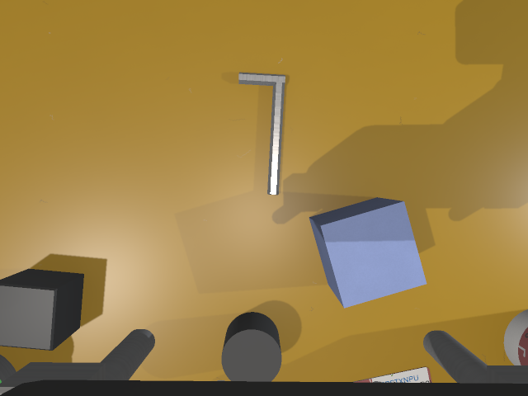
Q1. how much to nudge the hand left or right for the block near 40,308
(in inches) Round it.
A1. 6 inches left

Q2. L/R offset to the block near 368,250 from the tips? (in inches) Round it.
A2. 2 inches right

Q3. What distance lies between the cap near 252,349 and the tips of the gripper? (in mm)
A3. about 101 millimetres

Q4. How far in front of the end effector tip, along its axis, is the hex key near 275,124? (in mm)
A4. about 112 millimetres

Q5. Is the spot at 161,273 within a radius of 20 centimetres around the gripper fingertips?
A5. yes

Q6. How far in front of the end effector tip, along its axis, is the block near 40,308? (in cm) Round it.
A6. about 8 centimetres

